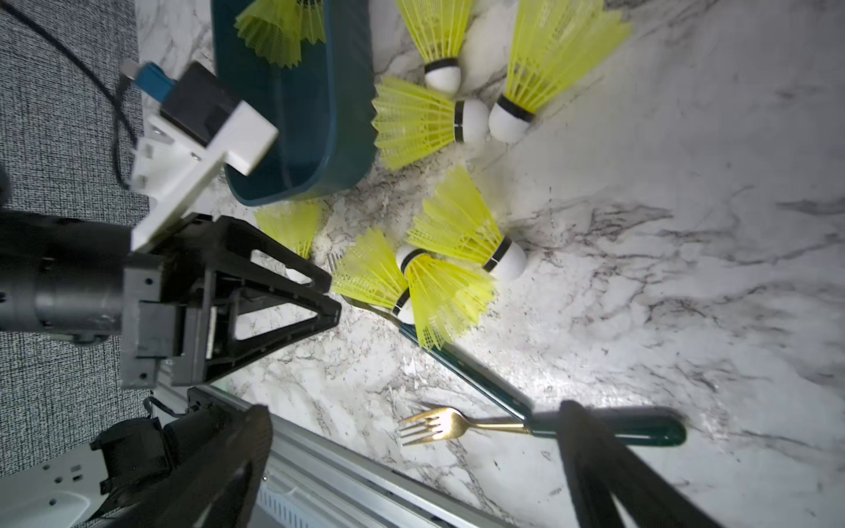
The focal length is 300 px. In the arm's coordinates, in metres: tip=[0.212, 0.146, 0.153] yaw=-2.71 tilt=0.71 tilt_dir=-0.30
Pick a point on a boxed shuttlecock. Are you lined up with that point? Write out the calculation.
Boxed shuttlecock: at (279, 32)
Where the gripper would land if it went straight down: (519, 328)
Gap right in the picture ~ -0.226 m
Gap up in the picture ~ 0.259 m
Picture right, in the arm's axes = (cos(yaw), sin(yaw)) = (cos(-2.71), sin(-2.71)) = (-0.908, -0.418)
Picture up, in the arm's axes = (-sin(yaw), cos(yaw)) = (0.418, -0.908)
Move = gap right * picture right + gap up * picture up = -0.226 * (-0.908, -0.418) + 0.259 * (0.418, -0.908) = (0.313, -0.141) m
Target = tip + move = (0.212, 0.146) + (0.313, -0.141) = (0.525, 0.005) m
Length of the move = sqrt(0.313**2 + (-0.141)**2) = 0.343 m
Lined up (within 0.02 m)? 0.343 >= 0.02, so no
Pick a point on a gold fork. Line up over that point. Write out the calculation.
Gold fork: at (439, 425)
Where the gripper would land if it went straight down: (519, 328)
Gap right in the picture ~ -0.065 m
Gap up in the picture ~ -0.087 m
Picture right, in the arm's axes = (cos(yaw), sin(yaw)) = (cos(-2.71), sin(-2.71)) = (-0.908, -0.418)
Picture up, in the arm's axes = (-sin(yaw), cos(yaw)) = (0.418, -0.908)
Move = gap right * picture right + gap up * picture up = -0.065 * (-0.908, -0.418) + (-0.087) * (0.418, -0.908) = (0.023, 0.106) m
Target = tip + move = (0.212, 0.146) + (0.023, 0.106) = (0.235, 0.252) m
Length of the move = sqrt(0.023**2 + 0.106**2) = 0.108 m
Lined up before the move (within 0.02 m)? 0.108 >= 0.02, so no
